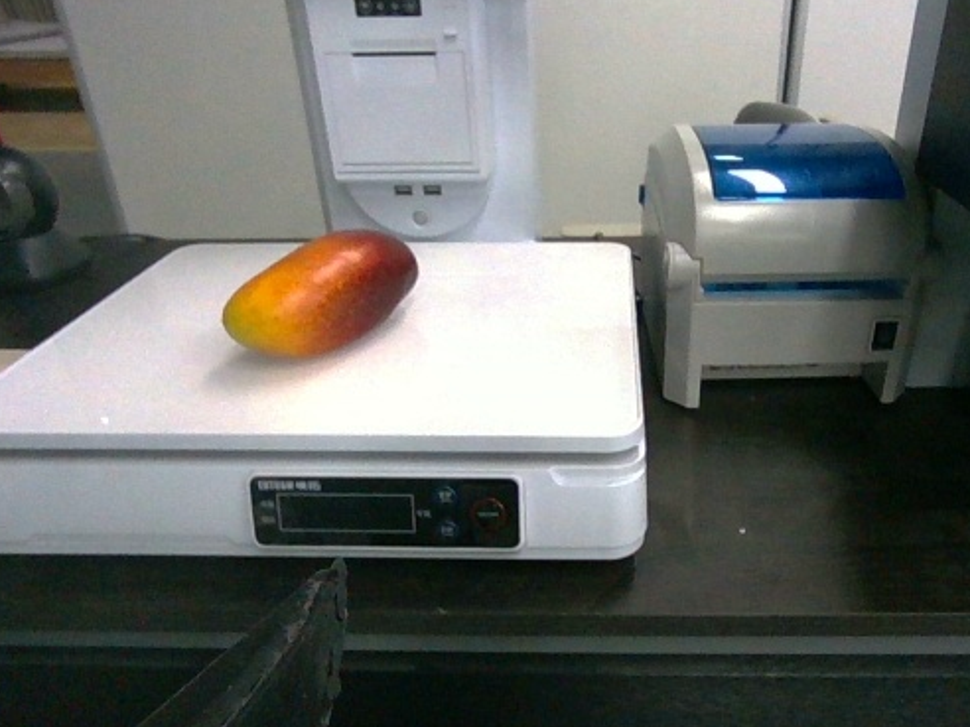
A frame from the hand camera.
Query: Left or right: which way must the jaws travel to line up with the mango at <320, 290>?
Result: Easy: left.
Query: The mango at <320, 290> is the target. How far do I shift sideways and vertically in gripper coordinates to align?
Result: It's 16 centimetres to the left and 9 centimetres down in the gripper's frame.
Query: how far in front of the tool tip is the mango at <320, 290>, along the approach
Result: Around 32 centimetres to go.
